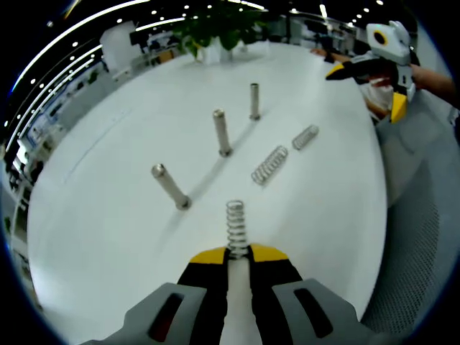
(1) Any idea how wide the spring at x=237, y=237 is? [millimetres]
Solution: 16 millimetres
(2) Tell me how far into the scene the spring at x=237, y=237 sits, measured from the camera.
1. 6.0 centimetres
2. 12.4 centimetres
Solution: 2.
